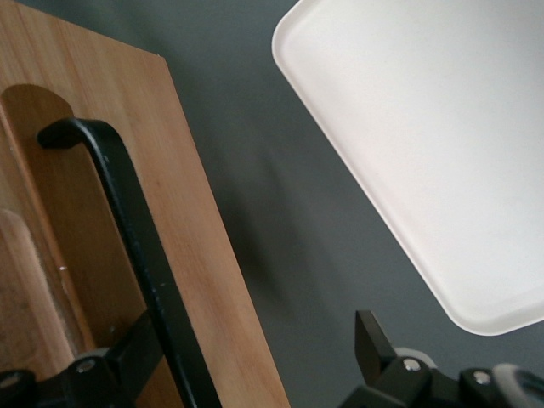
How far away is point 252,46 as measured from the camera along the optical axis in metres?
0.376

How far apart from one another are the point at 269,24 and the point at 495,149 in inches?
10.47

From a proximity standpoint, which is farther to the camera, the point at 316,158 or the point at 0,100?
the point at 316,158

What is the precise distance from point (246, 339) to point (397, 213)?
0.215 meters

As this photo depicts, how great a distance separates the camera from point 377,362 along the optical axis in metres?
0.104

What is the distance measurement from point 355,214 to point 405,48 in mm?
173

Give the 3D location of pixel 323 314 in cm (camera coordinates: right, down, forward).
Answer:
(5.8, 13.5, 39.8)

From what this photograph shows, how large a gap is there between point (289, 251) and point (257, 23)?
0.267 meters

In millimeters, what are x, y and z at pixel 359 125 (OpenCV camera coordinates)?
(88, -83, 345)

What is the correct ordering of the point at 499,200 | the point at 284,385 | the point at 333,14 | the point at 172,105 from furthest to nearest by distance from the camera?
the point at 284,385 > the point at 333,14 > the point at 499,200 > the point at 172,105

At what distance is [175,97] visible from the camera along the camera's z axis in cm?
24.1

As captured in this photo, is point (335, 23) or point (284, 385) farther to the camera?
point (284, 385)

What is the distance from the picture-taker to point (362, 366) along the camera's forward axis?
0.122m

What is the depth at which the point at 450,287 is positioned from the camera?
13.23 inches

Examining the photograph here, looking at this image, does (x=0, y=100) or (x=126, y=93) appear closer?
(x=0, y=100)

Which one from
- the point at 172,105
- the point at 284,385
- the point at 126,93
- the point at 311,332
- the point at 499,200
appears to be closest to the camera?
the point at 126,93

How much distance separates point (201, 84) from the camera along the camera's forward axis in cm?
40.9

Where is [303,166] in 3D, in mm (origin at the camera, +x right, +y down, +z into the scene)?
(31, -44, 377)

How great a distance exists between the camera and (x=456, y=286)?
33.4cm

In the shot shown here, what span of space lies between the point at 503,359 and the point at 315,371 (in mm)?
207

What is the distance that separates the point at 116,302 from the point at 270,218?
10.63 inches

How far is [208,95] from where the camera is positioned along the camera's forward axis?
1.338ft

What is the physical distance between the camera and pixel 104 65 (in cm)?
18.8
